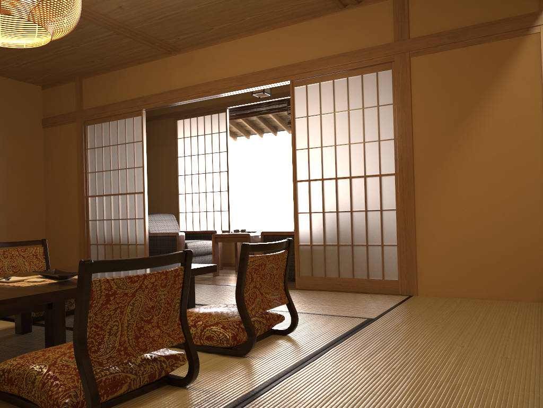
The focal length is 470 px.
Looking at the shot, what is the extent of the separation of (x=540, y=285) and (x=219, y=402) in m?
2.71

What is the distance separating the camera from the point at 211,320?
7.85 feet

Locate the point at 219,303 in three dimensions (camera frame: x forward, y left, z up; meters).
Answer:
(3.72, 0.41, -0.71)

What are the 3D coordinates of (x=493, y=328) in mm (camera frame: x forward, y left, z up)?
(2684, -1267, -653)

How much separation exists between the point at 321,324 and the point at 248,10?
2826mm

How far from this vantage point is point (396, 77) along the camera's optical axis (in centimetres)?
388

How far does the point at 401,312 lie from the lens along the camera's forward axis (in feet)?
10.5

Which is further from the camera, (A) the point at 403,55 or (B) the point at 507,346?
(A) the point at 403,55

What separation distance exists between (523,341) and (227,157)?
198 inches

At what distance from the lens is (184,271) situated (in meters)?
1.84

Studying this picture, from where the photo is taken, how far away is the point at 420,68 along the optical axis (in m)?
3.79

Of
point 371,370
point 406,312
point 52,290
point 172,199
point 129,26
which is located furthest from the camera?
point 172,199

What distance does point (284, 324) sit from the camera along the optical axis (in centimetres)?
291

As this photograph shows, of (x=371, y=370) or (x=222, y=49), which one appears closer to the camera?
(x=371, y=370)

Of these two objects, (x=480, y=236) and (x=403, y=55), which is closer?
(x=480, y=236)

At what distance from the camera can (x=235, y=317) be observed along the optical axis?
2.46m

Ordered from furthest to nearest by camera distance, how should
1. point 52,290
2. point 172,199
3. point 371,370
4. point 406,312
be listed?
point 172,199 > point 406,312 > point 52,290 > point 371,370

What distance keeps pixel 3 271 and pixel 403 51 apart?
3.59 m

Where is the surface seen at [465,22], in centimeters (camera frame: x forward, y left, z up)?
(363, -149, 147)

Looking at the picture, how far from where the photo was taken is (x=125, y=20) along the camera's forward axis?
169 inches

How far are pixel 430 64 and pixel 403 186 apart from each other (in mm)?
996

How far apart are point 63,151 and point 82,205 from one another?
2.61 ft

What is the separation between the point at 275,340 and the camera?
2544 millimetres
